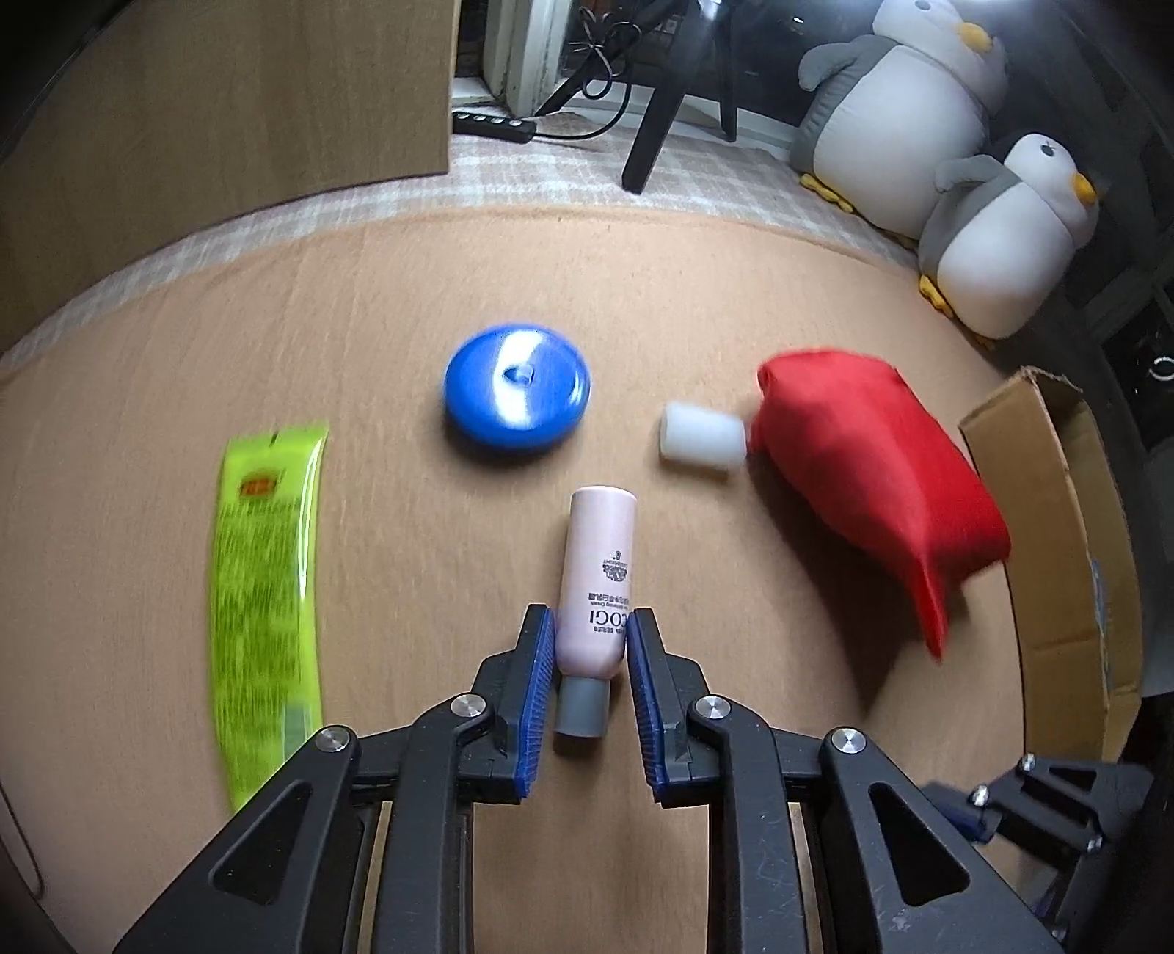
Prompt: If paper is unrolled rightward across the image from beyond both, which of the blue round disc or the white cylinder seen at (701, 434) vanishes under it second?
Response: The white cylinder.

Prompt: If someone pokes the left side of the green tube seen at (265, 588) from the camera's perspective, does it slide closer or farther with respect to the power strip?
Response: Closer.

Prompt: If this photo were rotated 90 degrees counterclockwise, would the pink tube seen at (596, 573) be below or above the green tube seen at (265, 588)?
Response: Above.

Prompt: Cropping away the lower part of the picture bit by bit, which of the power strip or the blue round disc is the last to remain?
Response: The power strip.

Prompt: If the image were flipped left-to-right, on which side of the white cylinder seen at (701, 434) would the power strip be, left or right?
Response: Right.

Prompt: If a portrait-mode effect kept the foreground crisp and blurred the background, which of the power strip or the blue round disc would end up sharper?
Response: The blue round disc.

